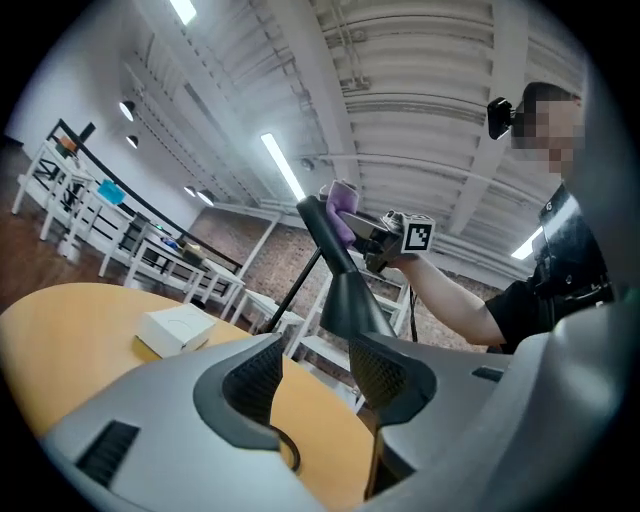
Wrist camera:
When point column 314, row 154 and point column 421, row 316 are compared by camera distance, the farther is point column 314, row 154.
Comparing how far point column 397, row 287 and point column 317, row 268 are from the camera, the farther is point column 317, row 268.
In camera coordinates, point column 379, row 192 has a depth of 219 cm.
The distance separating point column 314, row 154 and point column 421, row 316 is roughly 290 cm.
